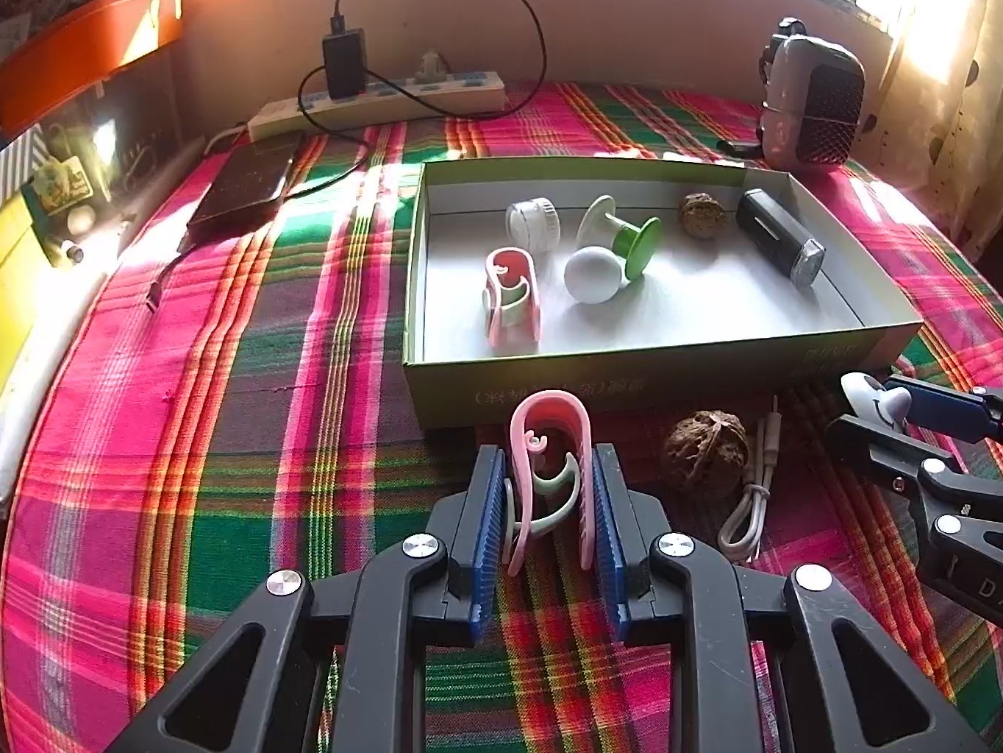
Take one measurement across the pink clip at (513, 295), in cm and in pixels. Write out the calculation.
Physical span ~ 2.2 cm
Opposite edges: (484, 298), (537, 294)
Span in the image = sqrt((537 - 484)**2 + (298 - 294)**2) = 53 px
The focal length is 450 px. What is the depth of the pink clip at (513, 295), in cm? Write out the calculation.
Distance = focal length * physical span / span in the image = 450 * 2.2 / 53 = 18.7 cm
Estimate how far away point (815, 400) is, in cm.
17.8
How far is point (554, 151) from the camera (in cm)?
32.5
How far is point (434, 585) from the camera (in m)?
0.071
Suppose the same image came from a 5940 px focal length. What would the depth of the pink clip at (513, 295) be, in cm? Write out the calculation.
Distance = focal length * physical span / span in the image = 5940 * 2.2 / 53 = 246.6 cm
